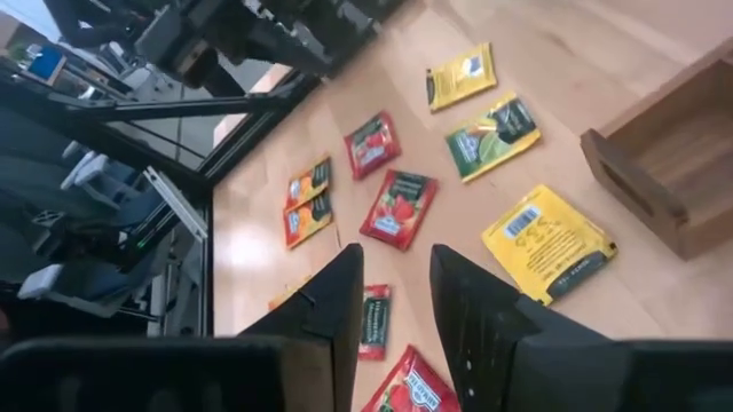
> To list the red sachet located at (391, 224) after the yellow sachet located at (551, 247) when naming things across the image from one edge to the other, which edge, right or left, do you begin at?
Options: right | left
right
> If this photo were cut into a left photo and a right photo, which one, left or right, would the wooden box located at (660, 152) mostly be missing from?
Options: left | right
left
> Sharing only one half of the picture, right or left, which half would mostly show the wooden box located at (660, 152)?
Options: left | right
right
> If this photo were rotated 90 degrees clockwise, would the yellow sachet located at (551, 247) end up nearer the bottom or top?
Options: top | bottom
bottom
